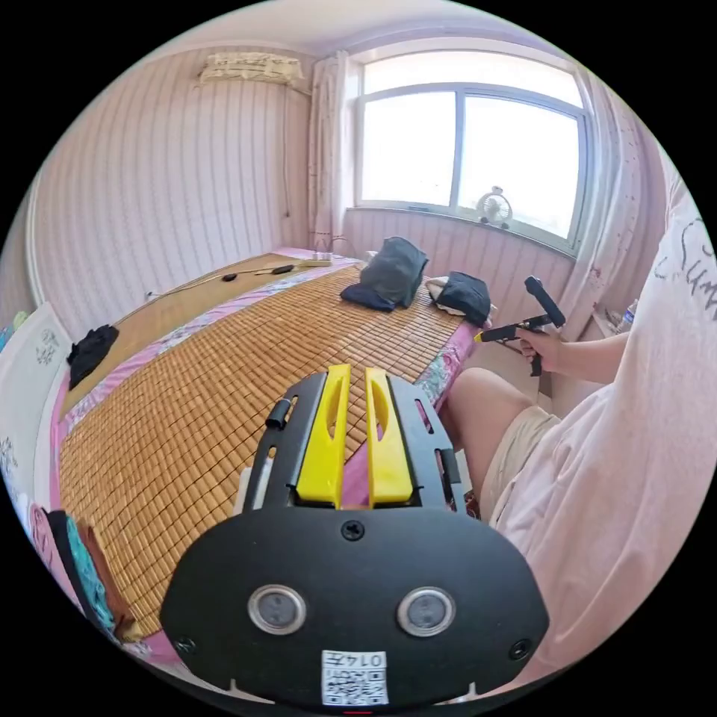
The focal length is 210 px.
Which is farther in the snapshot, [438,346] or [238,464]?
[438,346]

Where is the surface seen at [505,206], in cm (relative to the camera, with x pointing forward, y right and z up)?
(107.4, 107.1, 118.8)

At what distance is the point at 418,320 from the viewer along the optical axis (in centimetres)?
81.9

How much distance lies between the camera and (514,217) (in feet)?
3.66

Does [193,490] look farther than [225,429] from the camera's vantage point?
No

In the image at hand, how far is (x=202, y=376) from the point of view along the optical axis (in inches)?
22.59

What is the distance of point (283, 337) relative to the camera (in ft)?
2.41

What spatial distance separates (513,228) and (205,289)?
234.6 centimetres

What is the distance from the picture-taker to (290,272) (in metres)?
1.30

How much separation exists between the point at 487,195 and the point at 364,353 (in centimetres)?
160.8

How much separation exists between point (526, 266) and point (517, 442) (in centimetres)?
158.0

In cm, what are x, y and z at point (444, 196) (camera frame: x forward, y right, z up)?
(141.4, 73.2, 149.9)

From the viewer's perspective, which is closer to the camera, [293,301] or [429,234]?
[293,301]

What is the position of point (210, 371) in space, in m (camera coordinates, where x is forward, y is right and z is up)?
(0.593, -0.502, -0.020)

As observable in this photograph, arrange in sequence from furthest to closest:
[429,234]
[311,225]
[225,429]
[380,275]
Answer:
[311,225]
[429,234]
[380,275]
[225,429]

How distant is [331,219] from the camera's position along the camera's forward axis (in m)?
1.93

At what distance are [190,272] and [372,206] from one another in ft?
6.27

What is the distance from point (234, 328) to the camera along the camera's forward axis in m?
0.79

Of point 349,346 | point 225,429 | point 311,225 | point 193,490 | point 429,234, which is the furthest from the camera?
point 311,225

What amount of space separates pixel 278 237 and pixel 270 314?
167.3 centimetres

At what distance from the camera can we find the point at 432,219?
146.5cm

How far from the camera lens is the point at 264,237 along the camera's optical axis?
182.5 centimetres

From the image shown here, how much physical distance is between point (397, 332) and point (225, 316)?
0.80 m
